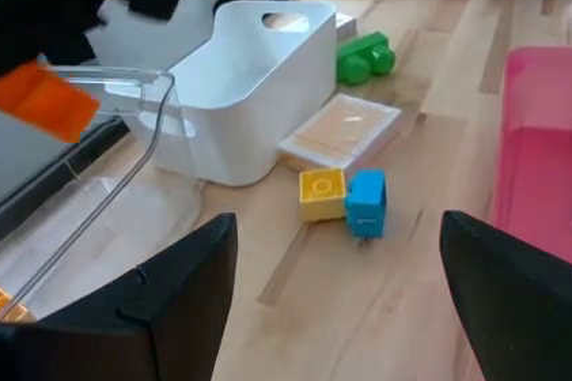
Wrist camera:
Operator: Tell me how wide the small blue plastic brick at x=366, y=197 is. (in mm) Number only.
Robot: 26
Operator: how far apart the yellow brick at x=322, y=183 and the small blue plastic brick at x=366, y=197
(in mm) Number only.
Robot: 41
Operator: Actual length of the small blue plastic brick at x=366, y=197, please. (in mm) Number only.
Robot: 45
